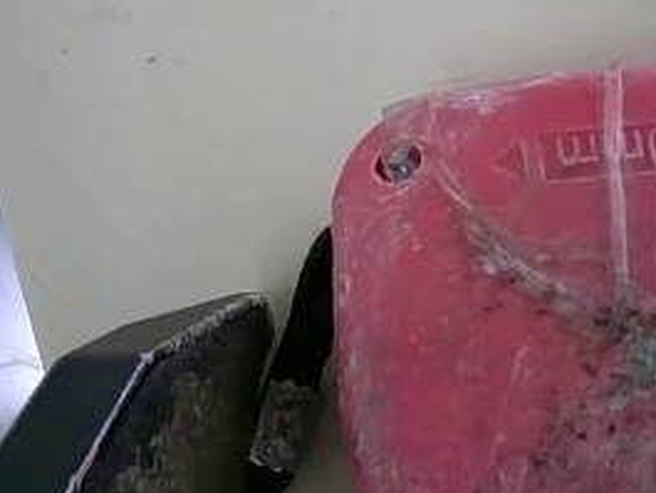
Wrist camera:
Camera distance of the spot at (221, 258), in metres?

About 0.110 m from the camera.

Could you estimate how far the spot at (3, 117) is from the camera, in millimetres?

Close to 121 mm.

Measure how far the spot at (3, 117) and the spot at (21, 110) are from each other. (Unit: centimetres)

approx 0.2 cm

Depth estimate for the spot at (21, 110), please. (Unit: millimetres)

Maybe 121 mm.

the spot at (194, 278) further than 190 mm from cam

nope

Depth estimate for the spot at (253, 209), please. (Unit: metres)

Roughly 0.112 m from the viewpoint.

